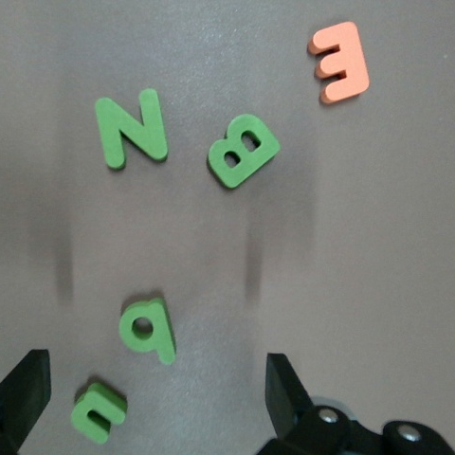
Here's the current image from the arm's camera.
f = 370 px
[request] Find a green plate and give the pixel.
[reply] No green plate in view
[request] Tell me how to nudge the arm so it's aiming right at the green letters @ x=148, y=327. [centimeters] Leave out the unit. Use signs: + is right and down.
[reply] [-0.7, -1.1]
